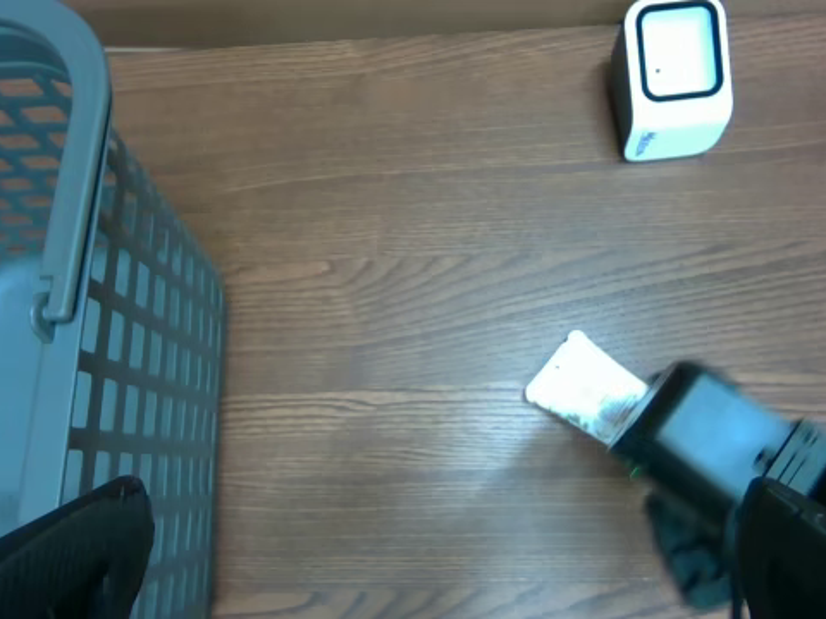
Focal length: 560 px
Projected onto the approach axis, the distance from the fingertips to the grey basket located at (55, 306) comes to 13 centimetres.
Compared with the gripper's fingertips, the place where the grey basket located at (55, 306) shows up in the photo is higher.
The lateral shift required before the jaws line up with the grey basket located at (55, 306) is 15 centimetres left.
